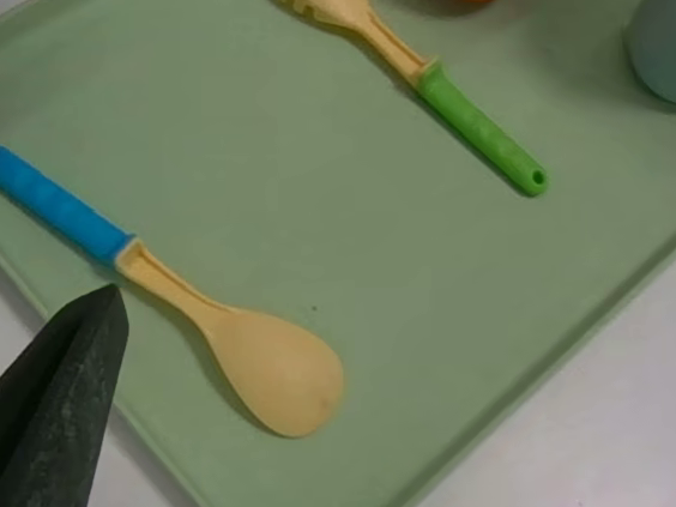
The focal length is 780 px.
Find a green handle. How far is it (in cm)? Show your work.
Location: (453, 106)
Edges: (422, 72), (541, 192)
Size in the image = sqrt((541 - 422)**2 + (192 - 72)**2) = 169 px
True size ~ 7.8 cm
Depth = focal length * true size / size in the image = 780 * 7.8 / 169 = 36.0 cm
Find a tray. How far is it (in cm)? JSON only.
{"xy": [213, 118], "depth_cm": 34.4}
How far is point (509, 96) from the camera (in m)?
0.38
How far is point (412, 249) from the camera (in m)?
0.34
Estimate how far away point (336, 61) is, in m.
0.36
